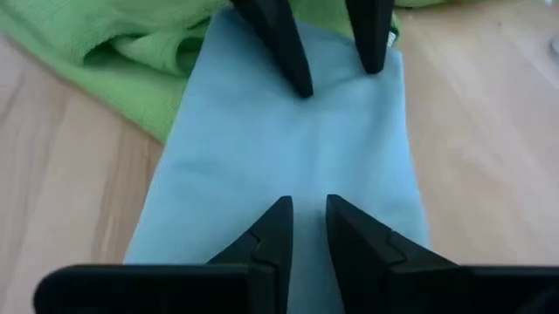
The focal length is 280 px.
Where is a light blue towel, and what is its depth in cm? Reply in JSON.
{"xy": [265, 145], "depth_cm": 12.8}
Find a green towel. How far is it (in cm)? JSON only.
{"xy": [119, 44], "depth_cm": 13.4}
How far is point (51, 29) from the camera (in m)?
0.128
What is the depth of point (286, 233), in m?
0.077
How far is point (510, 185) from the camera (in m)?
0.138
